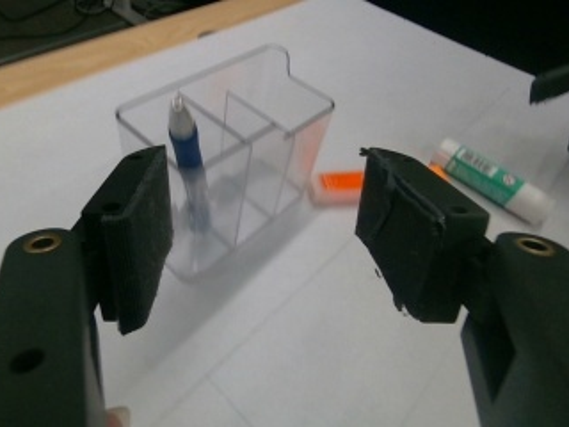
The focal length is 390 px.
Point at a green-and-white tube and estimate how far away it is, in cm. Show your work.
Location: (466, 164)
Opposite edges: (485, 194), (500, 168)
Size in pixels = sqrt((500 - 485)^2 + (194 - 168)^2) = 30 px
Actual size: about 2.4 cm
Depth = focal length * actual size / size in pixels = 390 * 2.4 / 30 = 31.2 cm
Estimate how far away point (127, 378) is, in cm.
21.0
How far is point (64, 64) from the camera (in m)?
0.433
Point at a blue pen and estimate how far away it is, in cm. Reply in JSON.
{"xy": [184, 130], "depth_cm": 15.5}
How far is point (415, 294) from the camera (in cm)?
8.8
